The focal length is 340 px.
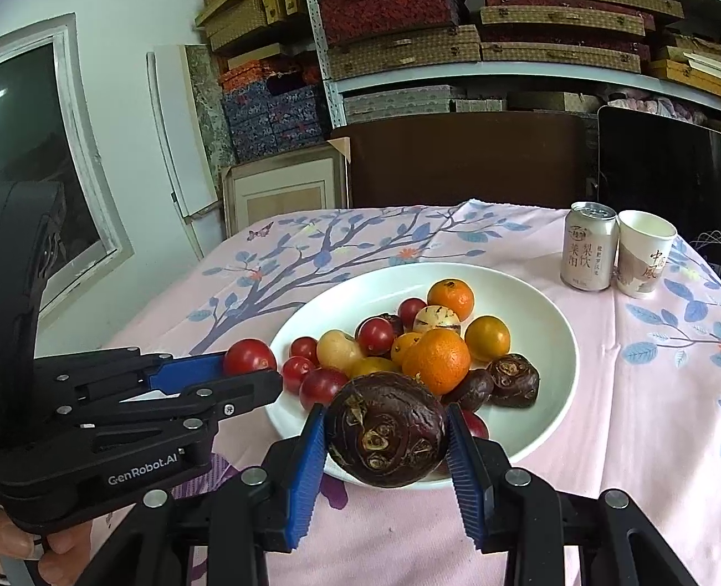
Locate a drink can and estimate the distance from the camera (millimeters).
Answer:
[589, 254], 301 millimeters

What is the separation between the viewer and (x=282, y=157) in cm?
129.4

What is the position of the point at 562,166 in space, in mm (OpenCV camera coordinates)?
(629, -421, 898)

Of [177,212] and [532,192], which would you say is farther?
[177,212]

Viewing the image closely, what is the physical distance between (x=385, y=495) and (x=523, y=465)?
9.4 cm

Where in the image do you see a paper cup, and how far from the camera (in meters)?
(644,260), 0.262 meters

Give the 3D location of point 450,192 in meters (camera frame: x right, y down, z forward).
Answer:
(0.302, -0.350, 1.115)

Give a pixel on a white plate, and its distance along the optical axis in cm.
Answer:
(546, 309), 26.8 cm

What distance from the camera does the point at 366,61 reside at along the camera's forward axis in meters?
1.001

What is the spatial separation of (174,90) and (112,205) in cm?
56.2

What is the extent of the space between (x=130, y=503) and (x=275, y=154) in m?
1.442

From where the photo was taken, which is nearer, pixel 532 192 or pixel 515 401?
pixel 515 401

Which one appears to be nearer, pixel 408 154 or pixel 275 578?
pixel 275 578

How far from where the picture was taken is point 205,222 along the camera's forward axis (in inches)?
58.14

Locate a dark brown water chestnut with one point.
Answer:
(385, 429)

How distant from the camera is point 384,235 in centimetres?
53.3

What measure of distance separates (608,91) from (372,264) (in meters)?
1.098

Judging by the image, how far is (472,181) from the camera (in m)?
1.065

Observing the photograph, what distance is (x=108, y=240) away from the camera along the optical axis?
1.124 metres

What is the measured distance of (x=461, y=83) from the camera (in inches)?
40.86

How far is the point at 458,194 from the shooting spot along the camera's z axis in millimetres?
1109
